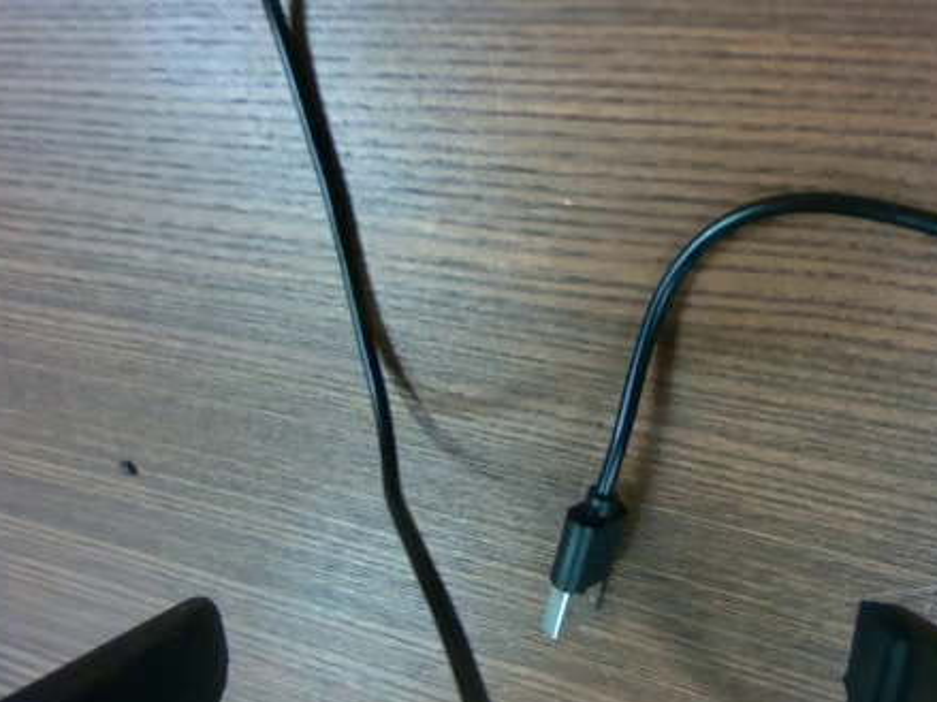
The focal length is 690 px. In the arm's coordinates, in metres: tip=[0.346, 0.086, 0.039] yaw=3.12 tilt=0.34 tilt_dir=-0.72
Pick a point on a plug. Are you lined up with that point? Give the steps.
Plug: pixel (594, 521)
Spot straight below the gripper: (606, 517)
Offset right in the picture: about -0.002 m
Offset up in the picture: about -0.001 m
Picture right, in the arm's axes = (cos(yaw), sin(yaw)) = (cos(3.12), sin(3.12)) = (-1.000, 0.022)
Picture up, in the arm's axes = (-sin(yaw), cos(yaw)) = (-0.022, -1.000)
Move = offset right * picture right + offset up * picture up = -0.002 * (-1.000, 0.022) + (-0.001) * (-0.022, -1.000) = (0.002, 0.001) m
Goal = tip + move = (0.346, 0.086) + (0.002, 0.001) = (0.348, 0.087) m
Length of the move = sqrt(0.002^2 + 0.001^2) = 0.002 m
Lined up (within 0.02 m)? 0.002 < 0.02, so yes
